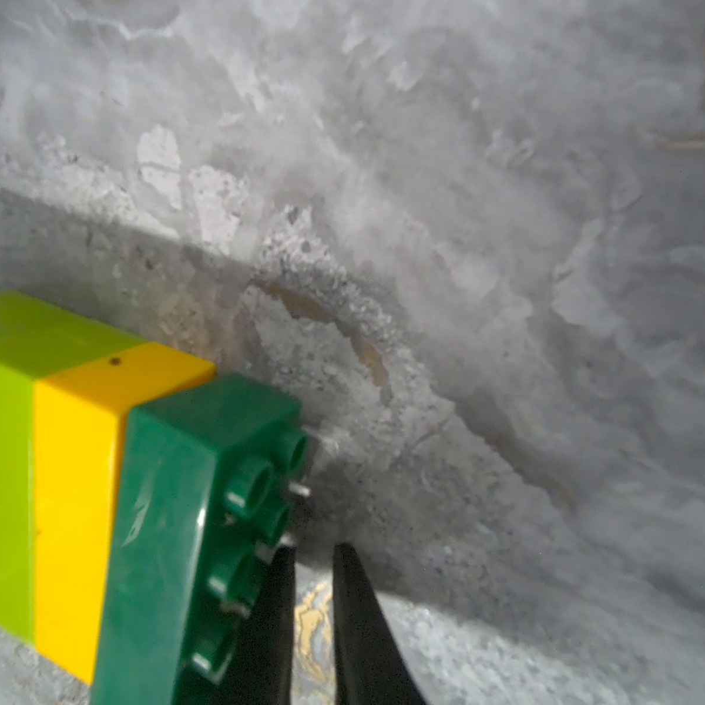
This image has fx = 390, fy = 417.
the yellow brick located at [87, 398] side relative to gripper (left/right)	Left
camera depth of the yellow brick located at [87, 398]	7 centimeters
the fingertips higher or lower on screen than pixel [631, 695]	Higher
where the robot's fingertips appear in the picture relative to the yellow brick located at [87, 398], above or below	Below
